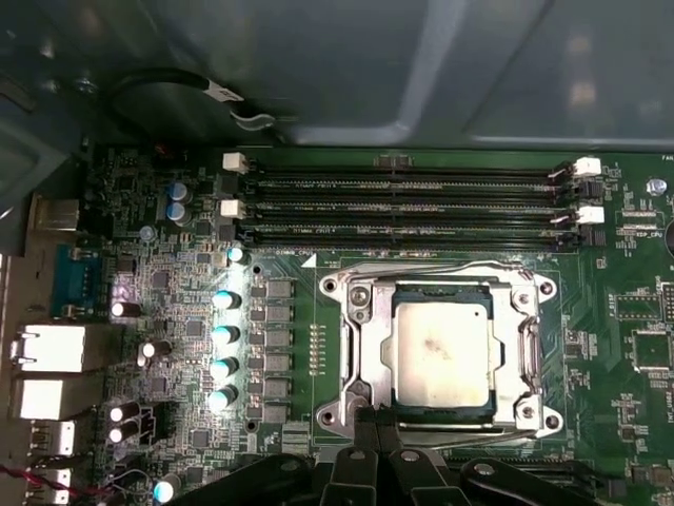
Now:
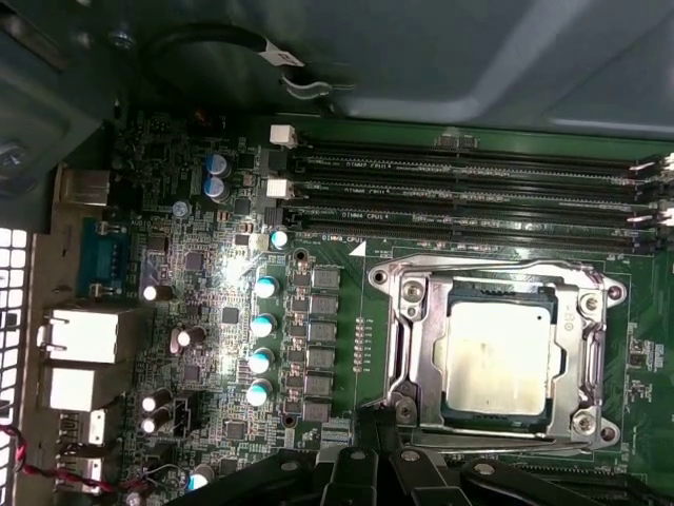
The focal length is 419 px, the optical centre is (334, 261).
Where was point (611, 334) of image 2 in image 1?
[546, 327]
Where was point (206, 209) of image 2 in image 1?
[171, 232]
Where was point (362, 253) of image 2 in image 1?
[313, 264]
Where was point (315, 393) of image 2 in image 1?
[274, 397]
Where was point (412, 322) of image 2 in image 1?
[360, 324]
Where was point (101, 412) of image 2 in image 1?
[71, 423]
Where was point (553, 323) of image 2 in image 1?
[490, 318]
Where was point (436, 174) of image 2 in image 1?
[376, 190]
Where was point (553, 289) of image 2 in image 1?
[487, 287]
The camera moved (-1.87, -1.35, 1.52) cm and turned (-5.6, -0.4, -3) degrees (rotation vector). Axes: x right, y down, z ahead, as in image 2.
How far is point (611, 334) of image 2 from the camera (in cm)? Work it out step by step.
In image 1: (546, 327)
Lens distortion: small
Without the rotation = (546, 327) rotated by (5.6, 0.4, 3) degrees = (545, 297)
Parallax in x = 545 - 611 = -66 px
Pixels from centre = 545 - 334 = 211 px
Depth = (focal length * move right - pixels from centre * move ahead) / parallax = (419 * (-1.87) - 211 * 1.52) / (-66) = (-783.53 - 320.72) / (-66) = -1104.25 / (-66) = 16.7 cm
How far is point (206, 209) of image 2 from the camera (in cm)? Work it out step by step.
In image 1: (171, 232)
Lens distortion: small
Without the rotation = (171, 232) rotated by (5.6, 0.4, 3) degrees = (175, 182)
Parallax in x = 175 - 206 = -31 px
Pixels from centre = 175 - 334 = -159 px
Depth = (focal length * move right - pixels from centre * move ahead) / parallax = (419 * (-1.87) - (-159) * 1.52) / (-31) = (-783.53 - (-241.68)) / (-31) = -541.85 / (-31) = 17.5 cm
